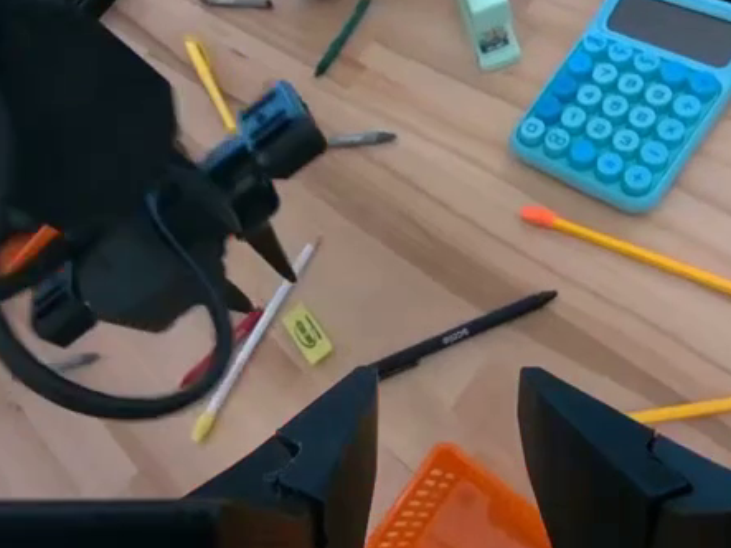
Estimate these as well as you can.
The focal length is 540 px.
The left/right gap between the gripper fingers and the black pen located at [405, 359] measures 9 millimeters left.
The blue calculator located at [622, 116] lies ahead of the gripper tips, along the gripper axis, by 278 millimeters.
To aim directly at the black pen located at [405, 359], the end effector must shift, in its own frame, down.
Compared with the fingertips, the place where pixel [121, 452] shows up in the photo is lower.
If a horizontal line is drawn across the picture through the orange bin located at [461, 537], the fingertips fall above it.
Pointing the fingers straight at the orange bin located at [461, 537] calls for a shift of 26 millimeters right and 198 millimeters down.
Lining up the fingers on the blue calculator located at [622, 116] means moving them 136 millimeters right and 44 millimeters up.
